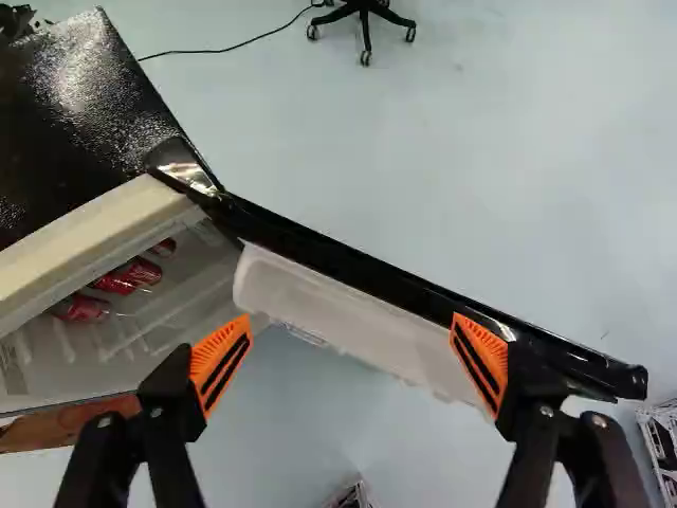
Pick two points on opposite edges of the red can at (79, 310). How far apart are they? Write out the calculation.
True span ≈ 6.1 cm
Edge pixels: (78, 322), (81, 294)
Span in pixels = √((81 - 78)² + (322 - 294)²) = 28 px
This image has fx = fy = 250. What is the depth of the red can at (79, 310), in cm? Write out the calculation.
Distance from the camera = focal length × true span / span in pixels = 250 × 6.1 / 28 = 54.5 cm
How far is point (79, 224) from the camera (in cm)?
24.2
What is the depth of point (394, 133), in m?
1.362
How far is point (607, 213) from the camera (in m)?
1.290
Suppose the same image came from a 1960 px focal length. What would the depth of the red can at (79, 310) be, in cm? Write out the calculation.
Distance from the camera = focal length × true span / span in pixels = 1960 × 6.1 / 28 = 427.0 cm
